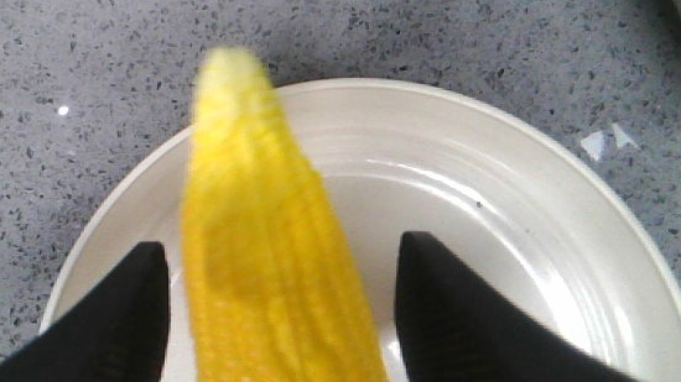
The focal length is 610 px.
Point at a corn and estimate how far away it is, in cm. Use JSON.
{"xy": [291, 375], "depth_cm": 12.5}
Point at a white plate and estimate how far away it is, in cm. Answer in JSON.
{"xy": [412, 156], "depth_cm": 20.5}
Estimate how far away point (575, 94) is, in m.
0.215
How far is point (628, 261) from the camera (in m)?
0.187
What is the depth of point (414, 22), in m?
0.222
